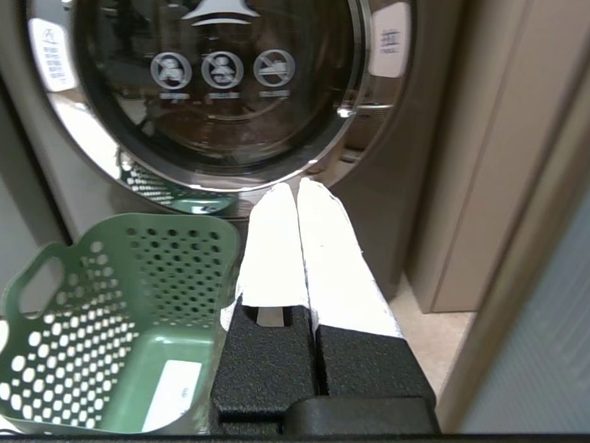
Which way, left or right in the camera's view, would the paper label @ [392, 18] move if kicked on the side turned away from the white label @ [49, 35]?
left
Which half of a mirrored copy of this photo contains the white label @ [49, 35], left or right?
right
